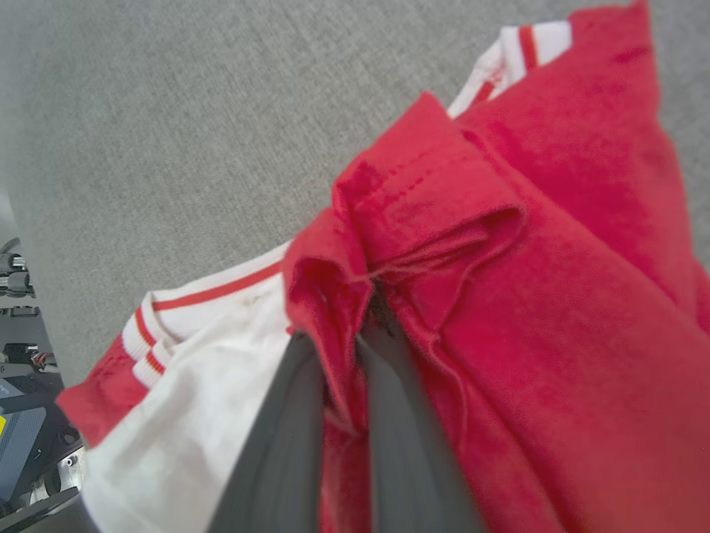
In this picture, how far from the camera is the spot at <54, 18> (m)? 0.154 metres
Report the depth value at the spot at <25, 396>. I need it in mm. 368 millimetres
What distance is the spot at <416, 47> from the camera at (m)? 0.112 metres
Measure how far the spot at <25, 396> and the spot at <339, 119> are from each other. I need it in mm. 475 millimetres
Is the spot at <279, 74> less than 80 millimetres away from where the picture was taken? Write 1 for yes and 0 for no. 0
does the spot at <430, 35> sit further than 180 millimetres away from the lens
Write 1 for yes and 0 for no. 0
